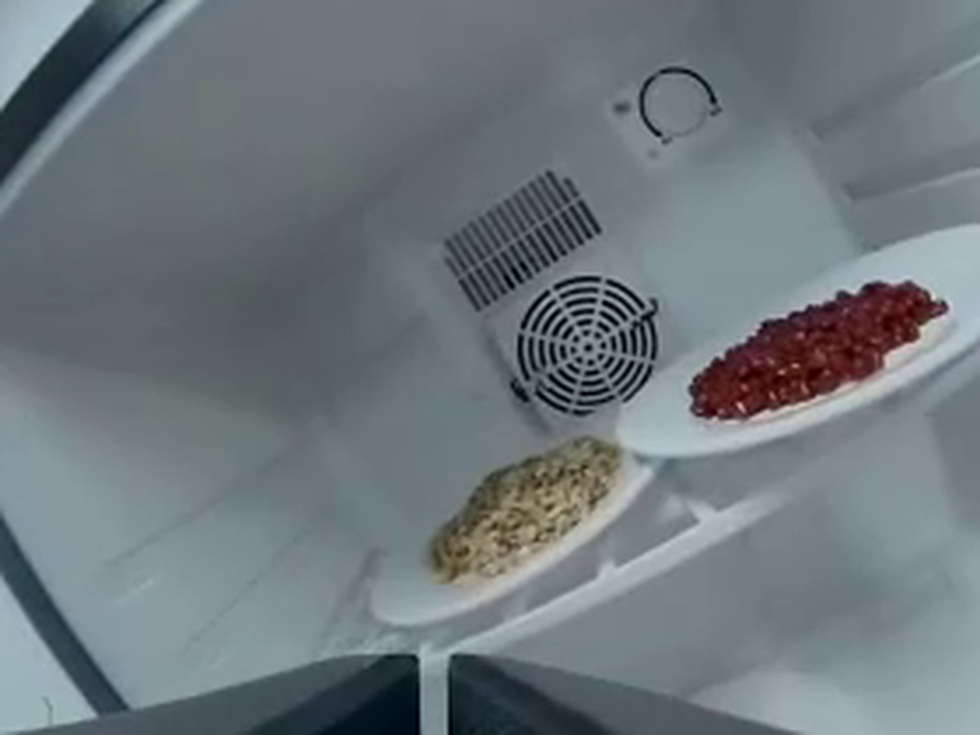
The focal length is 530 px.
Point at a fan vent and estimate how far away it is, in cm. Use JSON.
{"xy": [589, 348], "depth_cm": 29.7}
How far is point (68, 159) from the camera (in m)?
0.12
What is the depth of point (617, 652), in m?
0.34
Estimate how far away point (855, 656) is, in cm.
25.1
